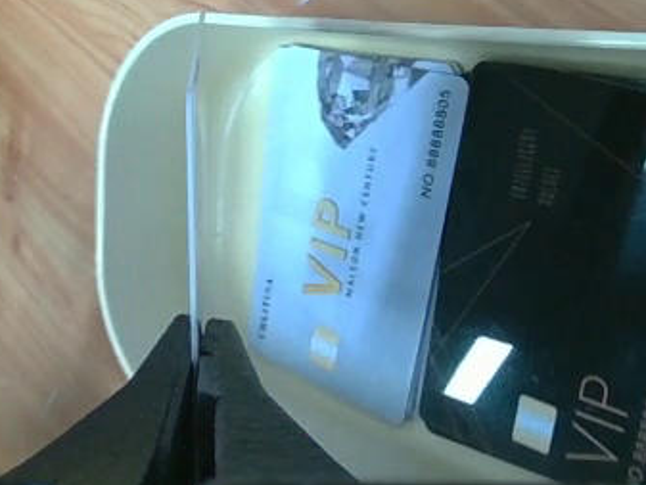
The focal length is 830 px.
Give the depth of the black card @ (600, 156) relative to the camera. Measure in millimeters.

163 mm.

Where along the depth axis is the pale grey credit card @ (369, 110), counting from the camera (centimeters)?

20 cm.

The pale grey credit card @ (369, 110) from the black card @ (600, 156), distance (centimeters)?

6 cm.

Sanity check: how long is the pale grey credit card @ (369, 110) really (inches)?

3 in.

